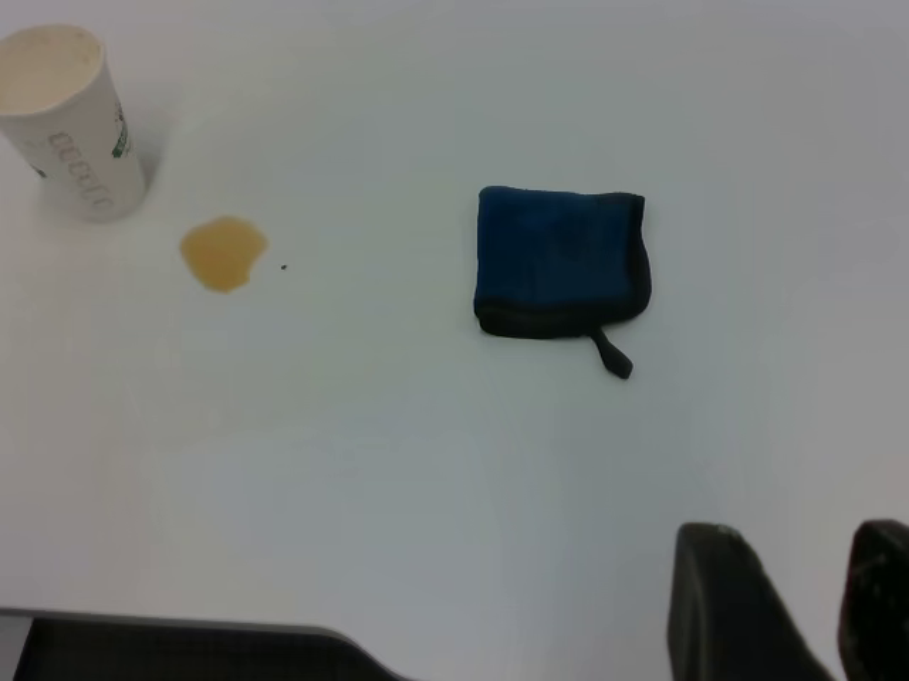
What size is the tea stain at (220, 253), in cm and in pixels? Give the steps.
Real size ~ 5.7 cm
Edge pixels: (196, 278), (251, 223)
Size in pixels = sqrt((251 - 196)**2 + (278 - 223)**2) = 78 px
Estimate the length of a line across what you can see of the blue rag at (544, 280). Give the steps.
Real size ~ 11.4 cm
Edge pixels: (477, 277), (651, 287)
Size in pixels = sqrt((651 - 477)**2 + (287 - 277)**2) = 174 px
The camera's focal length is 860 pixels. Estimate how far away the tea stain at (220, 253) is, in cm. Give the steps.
Depth = focal length * real size / size in pixels = 860 * 5.7 / 78 = 62.8 cm
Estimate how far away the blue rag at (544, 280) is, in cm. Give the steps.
Depth = focal length * real size / size in pixels = 860 * 11.4 / 174 = 56.3 cm
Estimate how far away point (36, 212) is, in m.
0.645
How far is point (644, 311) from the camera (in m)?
0.566
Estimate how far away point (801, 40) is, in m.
0.696
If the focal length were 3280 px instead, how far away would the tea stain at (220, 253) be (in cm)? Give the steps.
Depth = focal length * real size / size in pixels = 3280 * 5.7 / 78 = 239.7 cm
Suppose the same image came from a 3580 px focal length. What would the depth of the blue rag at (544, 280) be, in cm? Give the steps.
Depth = focal length * real size / size in pixels = 3580 * 11.4 / 174 = 234.6 cm
